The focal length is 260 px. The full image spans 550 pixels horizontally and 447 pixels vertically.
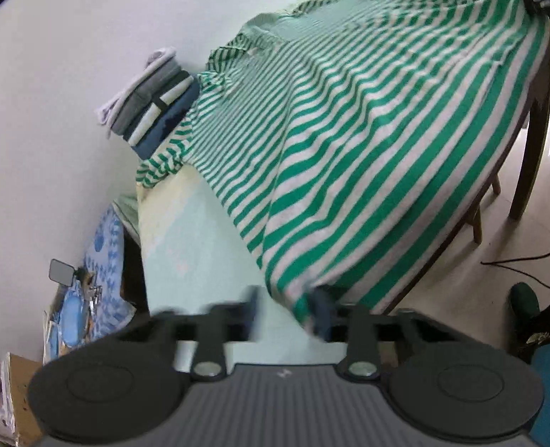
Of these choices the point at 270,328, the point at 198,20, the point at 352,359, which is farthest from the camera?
the point at 198,20

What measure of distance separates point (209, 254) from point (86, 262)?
2.133 feet

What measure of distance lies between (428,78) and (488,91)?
2.50 inches

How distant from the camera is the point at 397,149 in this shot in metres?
0.172

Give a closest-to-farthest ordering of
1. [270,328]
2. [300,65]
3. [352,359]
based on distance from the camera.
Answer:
[352,359], [270,328], [300,65]

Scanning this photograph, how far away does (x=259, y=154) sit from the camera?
0.970ft

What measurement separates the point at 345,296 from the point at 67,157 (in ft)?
2.888

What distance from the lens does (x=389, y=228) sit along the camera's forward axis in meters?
0.158

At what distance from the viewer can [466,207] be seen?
5.89 inches

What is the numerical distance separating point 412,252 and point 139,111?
1.949ft

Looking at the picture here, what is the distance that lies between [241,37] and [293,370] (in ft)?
2.361

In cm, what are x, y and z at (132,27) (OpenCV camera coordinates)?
(-42.0, -56.5, 51.6)

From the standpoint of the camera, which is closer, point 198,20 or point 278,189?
point 278,189

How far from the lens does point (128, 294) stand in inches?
19.08

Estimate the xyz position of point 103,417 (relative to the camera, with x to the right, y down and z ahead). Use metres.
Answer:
(-0.037, 0.041, 0.035)

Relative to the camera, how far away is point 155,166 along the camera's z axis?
458 mm

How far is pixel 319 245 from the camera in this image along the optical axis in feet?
0.584

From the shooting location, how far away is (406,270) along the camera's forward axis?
15.7 centimetres

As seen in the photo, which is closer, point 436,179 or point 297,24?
point 436,179

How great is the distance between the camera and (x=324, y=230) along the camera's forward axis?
0.184 metres

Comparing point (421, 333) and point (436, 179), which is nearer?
point (421, 333)

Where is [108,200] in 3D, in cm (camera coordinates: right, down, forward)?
(-57.4, -8.1, 77.0)

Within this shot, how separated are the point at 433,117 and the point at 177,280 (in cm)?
31.0
